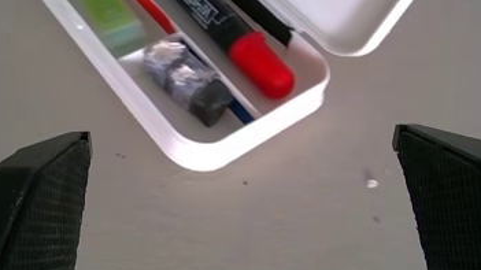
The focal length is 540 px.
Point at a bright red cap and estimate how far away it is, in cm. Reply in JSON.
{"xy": [251, 51], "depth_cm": 25.4}
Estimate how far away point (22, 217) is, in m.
0.069
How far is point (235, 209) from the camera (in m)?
0.224
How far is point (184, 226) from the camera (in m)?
0.217
